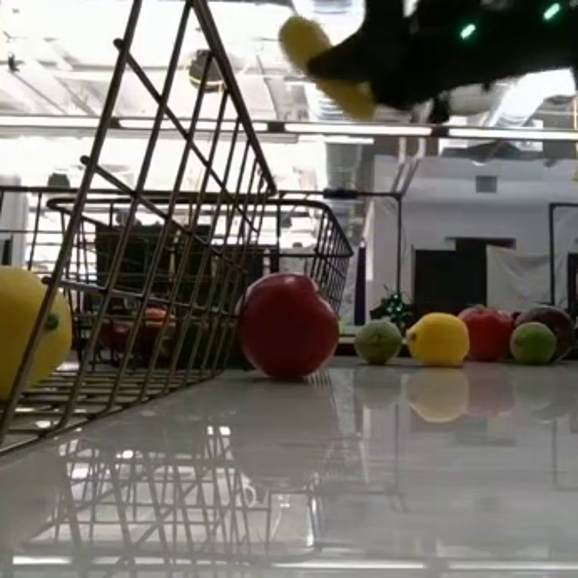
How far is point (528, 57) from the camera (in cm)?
39.8
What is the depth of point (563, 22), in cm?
37.8
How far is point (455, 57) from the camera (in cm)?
41.0
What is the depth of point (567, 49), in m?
0.388
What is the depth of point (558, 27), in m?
0.381
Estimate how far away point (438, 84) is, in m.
0.432
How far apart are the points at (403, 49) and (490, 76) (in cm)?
8.3
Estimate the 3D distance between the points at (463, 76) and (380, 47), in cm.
8.9
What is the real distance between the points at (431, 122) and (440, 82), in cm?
8.5
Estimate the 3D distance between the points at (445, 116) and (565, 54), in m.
0.131
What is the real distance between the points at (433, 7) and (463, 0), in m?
0.023
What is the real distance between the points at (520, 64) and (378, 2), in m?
0.118
